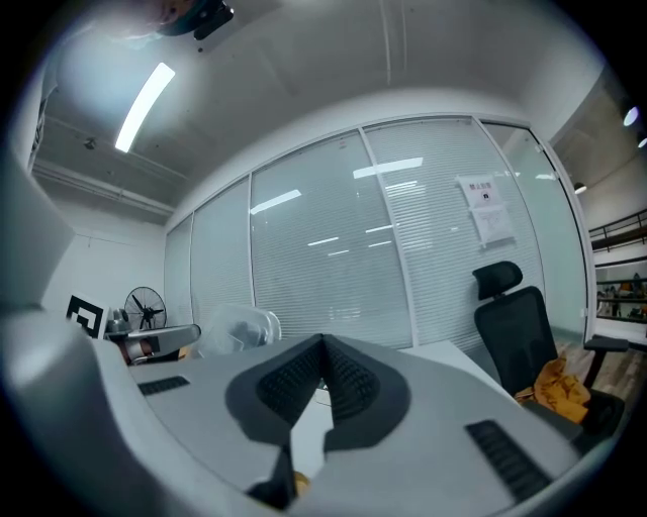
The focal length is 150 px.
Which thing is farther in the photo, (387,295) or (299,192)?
(299,192)

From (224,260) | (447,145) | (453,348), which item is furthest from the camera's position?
(224,260)

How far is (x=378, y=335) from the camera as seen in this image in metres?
0.822

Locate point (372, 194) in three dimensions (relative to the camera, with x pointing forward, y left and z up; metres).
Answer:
(0.950, -0.314, 0.431)

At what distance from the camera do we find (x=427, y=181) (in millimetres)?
850

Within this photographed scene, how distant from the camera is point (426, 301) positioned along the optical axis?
770 millimetres

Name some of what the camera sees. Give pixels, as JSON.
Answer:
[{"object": "black chair", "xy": [516, 324]}]

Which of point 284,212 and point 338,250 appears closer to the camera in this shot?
point 338,250

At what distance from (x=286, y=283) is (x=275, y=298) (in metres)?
0.148

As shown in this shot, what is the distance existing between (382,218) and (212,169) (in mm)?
2325

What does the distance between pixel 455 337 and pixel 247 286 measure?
1513 millimetres

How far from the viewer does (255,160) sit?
1.377 metres

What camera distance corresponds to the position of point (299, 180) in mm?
1146

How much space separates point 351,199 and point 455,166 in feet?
2.708

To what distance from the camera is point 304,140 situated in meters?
1.207

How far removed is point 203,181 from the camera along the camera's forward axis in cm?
170.1

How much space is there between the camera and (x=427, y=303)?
767mm

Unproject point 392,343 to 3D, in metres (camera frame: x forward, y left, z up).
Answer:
(0.790, -0.398, -0.506)
